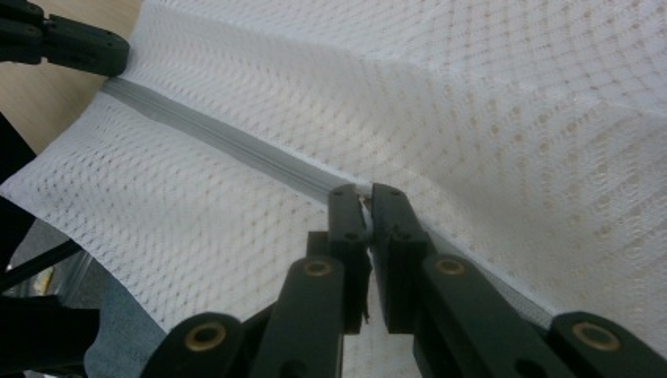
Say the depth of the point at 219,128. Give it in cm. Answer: about 18.2 centimetres
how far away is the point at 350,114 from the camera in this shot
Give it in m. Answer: about 0.146 metres
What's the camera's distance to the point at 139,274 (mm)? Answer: about 170 millimetres
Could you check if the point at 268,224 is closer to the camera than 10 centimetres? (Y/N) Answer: N
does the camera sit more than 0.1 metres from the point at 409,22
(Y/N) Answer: Y
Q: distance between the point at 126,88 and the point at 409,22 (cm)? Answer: about 18.0 centimetres
